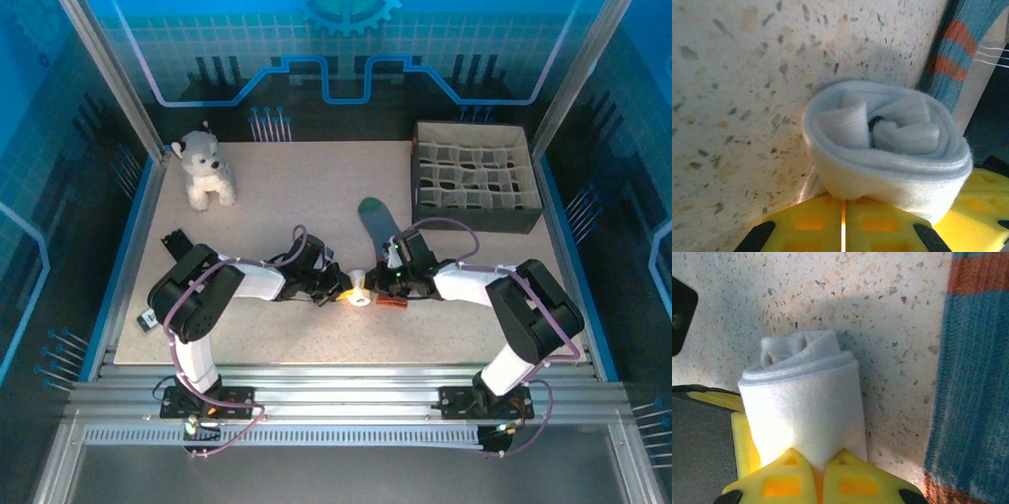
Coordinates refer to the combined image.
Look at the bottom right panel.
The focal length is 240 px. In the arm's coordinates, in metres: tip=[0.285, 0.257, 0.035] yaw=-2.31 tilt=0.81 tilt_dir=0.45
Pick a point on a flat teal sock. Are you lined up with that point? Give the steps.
Flat teal sock: at (973, 361)
Spot straight below the gripper: (859, 441)
Gap right in the image ≈ 0.045 m
Gap up in the image ≈ 0.043 m
Image right, in the arm's axes = (cos(yaw), sin(yaw)) = (cos(-2.31), sin(-2.31)) = (-0.674, -0.739)
Image up, in the arm's axes = (-sin(yaw), cos(yaw)) = (0.739, -0.674)
Move = gap right · image right + gap up · image up = 0.045 · (-0.674, -0.739) + 0.043 · (0.739, -0.674) = (0.001, -0.062) m
New position = tip + move = (0.285, 0.257) + (0.001, -0.062) = (0.286, 0.195) m
Distance to move = √(0.001² + (-0.062)²) = 0.062 m
Lined up (within 0.02 m)? 0.062 ≥ 0.02, so no
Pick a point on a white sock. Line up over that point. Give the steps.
White sock: at (803, 403)
Spot straight below the gripper: (859, 441)
Gap right in the image ≈ 0.000 m
Gap up in the image ≈ 0.027 m
Image right, in the arm's axes = (cos(yaw), sin(yaw)) = (cos(-2.31), sin(-2.31)) = (-0.674, -0.739)
Image up, in the arm's axes = (-sin(yaw), cos(yaw)) = (0.739, -0.674)
Move = gap right · image right + gap up · image up = 0.000 · (-0.674, -0.739) + 0.027 · (0.739, -0.674) = (0.020, -0.018) m
New position = tip + move = (0.285, 0.257) + (0.020, -0.018) = (0.305, 0.239) m
Distance to move = √(0.020² + (-0.018)²) = 0.027 m
Lined up before the move (within 0.02 m)? 0.027 ≥ 0.02, so no
